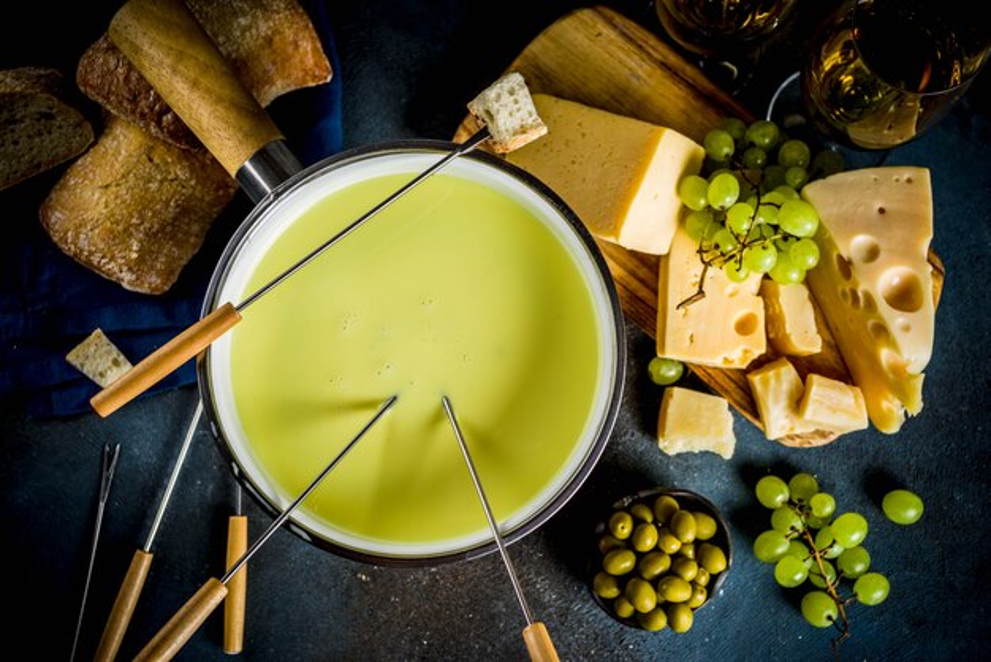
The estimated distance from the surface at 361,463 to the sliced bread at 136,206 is 19 centimetres.
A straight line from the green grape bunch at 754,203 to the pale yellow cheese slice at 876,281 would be 7 centimetres long.
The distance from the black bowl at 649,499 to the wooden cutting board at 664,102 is 22 centimetres.
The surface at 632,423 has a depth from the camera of 71 centimetres.
